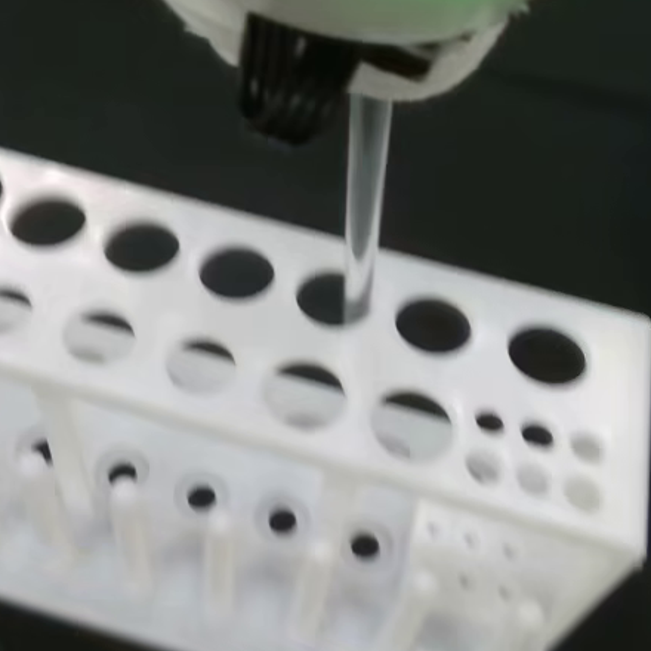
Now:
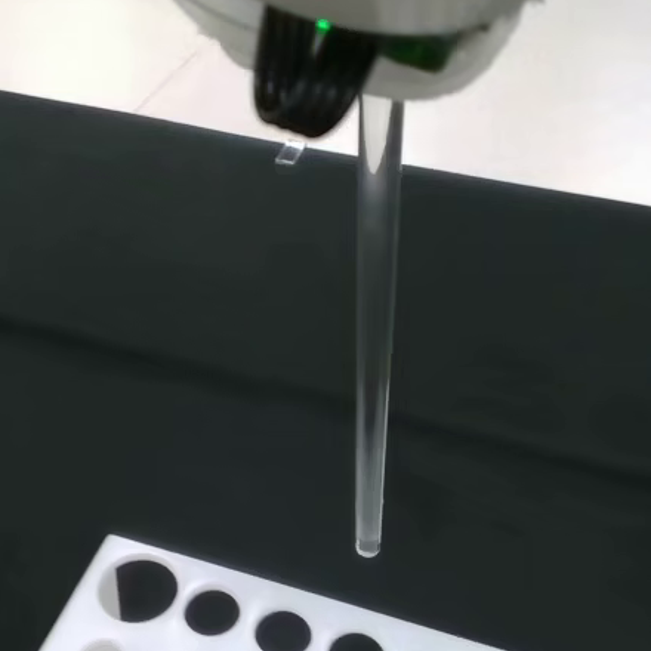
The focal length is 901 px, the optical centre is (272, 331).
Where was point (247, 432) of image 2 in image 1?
[134, 49]
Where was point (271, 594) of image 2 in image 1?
[131, 200]
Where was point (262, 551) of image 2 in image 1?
[149, 184]
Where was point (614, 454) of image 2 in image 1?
[582, 72]
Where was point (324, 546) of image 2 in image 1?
[225, 178]
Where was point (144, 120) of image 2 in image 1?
out of view
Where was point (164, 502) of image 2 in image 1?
[27, 128]
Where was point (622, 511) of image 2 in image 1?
[585, 134]
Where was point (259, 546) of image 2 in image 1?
[145, 178]
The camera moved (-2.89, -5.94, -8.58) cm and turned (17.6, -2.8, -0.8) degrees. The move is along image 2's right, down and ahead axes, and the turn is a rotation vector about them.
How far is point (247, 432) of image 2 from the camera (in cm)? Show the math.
Match in image 1: (134, 49)
Lens distortion: small
Corrected for the turn = (134, 49) rotated by (-17.6, 2.8, 0.8) degrees = (186, 334)
Shift in y = 334 - 432 = -98 px
Pixels from centre = 334 - 331 = 3 px
Depth = (focal length · move down - pixels from centre · move ahead) / shift = (901 · (-5.94) - 3 · (-8.58)) / (-98) = (-5351.94 - (-25.74)) / (-98) = -5326.2 / (-98) = 54.3 cm
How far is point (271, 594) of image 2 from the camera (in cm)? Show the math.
Match in image 1: (131, 200)
Lens distortion: small
Corrected for the turn = (131, 200) rotated by (-17.6, 2.8, 0.8) degrees = (176, 477)
Shift in y = 477 - 594 = -117 px
Pixels from centre = 477 - 331 = 146 px
Depth = (focal length · move down - pixels from centre · move ahead) / shift = (901 · (-5.94) - 146 · (-8.58)) / (-117) = (-5351.94 - (-1252.68)) / (-117) = -4099.26 / (-117) = 35.0 cm
